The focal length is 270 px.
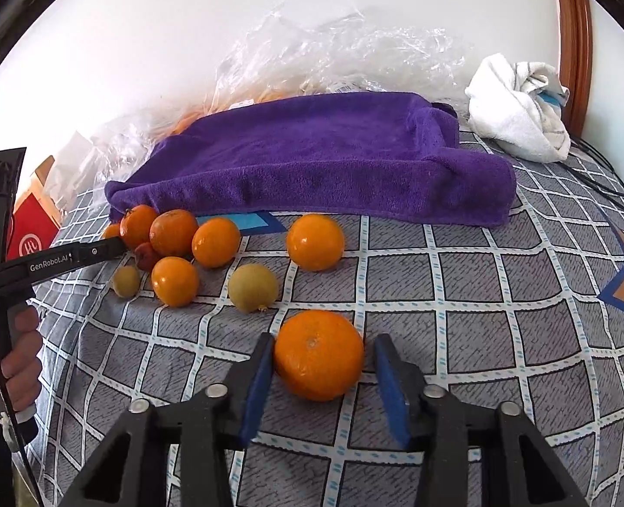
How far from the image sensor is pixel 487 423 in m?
0.055

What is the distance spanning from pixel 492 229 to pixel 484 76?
238 mm

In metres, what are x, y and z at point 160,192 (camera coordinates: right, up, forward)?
(-0.141, 0.059, 0.216)

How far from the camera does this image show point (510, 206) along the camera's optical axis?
14.4 centimetres

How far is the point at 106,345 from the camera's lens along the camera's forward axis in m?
0.146

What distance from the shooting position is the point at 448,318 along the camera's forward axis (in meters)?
0.120

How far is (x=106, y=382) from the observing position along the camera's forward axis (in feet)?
0.408

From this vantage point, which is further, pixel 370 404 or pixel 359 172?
pixel 359 172

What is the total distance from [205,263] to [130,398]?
0.340 ft

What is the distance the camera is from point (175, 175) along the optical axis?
0.961 ft

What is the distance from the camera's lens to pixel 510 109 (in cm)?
18.7

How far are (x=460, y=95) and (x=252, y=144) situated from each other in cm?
32.4

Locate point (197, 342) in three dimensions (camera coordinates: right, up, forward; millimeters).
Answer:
(-66, -50, 137)

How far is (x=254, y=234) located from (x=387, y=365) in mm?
138

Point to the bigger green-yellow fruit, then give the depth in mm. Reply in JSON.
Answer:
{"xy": [253, 287], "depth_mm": 137}

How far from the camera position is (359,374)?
99 mm

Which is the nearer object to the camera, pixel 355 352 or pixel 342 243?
pixel 355 352

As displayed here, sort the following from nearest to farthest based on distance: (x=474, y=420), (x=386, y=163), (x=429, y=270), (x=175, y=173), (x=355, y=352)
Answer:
(x=474, y=420)
(x=355, y=352)
(x=429, y=270)
(x=386, y=163)
(x=175, y=173)

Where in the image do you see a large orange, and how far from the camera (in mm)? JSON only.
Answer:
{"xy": [318, 355], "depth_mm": 96}
